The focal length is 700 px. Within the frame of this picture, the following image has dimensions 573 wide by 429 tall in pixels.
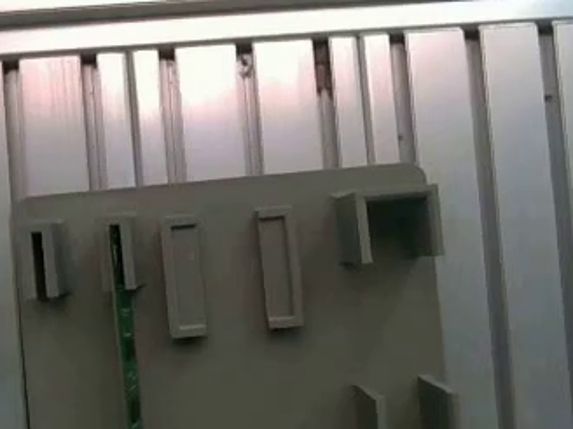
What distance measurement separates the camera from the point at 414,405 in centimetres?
35.0

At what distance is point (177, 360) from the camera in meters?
0.336

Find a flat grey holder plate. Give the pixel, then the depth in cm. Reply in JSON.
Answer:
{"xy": [240, 391], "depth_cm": 33.9}

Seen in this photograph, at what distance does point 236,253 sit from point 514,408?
0.164 metres

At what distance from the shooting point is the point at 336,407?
345 millimetres

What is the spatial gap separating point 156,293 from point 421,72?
0.178m

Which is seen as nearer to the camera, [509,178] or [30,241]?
[30,241]

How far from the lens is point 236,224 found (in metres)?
0.342

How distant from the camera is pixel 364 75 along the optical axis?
366mm

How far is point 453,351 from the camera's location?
1.187 feet

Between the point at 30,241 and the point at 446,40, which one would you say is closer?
the point at 30,241

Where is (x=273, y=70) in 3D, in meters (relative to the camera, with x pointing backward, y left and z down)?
(-0.358, 0.007, -0.074)

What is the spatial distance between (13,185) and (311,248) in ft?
0.506

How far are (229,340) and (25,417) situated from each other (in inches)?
4.30

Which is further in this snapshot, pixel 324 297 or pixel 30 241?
pixel 324 297

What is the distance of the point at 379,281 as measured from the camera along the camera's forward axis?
1.152 feet

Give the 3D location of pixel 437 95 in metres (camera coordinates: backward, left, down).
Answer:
(-0.369, -0.078, -0.062)

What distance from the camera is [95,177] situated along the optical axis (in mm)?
348
